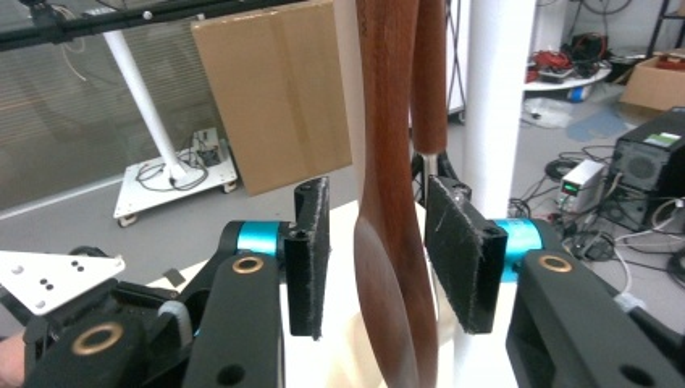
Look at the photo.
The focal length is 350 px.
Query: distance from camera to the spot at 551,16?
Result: The spot at 551,16 lies at roughly 2.45 metres from the camera.
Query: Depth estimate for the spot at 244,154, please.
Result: In camera coordinates, the spot at 244,154 has a depth of 1.86 metres.
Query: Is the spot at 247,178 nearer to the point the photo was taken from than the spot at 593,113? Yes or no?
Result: Yes
